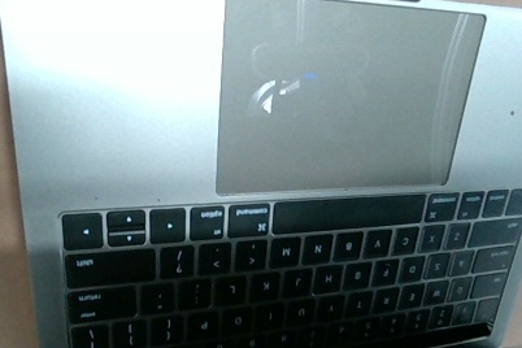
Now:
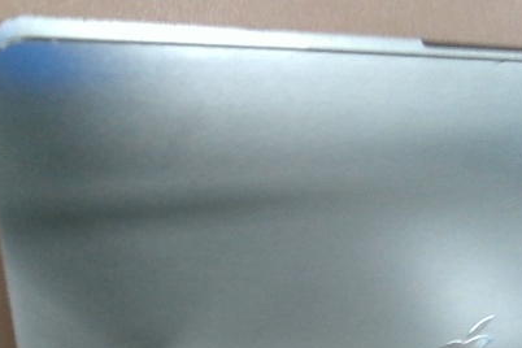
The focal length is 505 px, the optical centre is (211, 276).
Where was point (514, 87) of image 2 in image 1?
[397, 27]
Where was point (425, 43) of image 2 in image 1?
out of view
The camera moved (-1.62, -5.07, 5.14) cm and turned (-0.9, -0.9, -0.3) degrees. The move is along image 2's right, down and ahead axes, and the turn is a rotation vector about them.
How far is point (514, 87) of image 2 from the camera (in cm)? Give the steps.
Match in image 1: (397, 27)
Lens distortion: small
Corrected for the turn = (397, 27) rotated by (0.9, 0.9, 0.3) degrees = (409, 17)
Disparity in x = 409 - 514 = -105 px
Pixels from centre = 409 - 211 = 198 px
Depth = (focal length × move right - pixels from centre × move ahead) / disparity = (505 × (-1.62) - 198 × 5.14) / (-105) = (-818.1 - 1017.72) / (-105) = -1835.82 / (-105) = 17.5 cm
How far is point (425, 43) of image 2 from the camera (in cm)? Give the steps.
Match in image 1: out of view, so can't triangulate
Estimated depth ≈ 15.5 cm
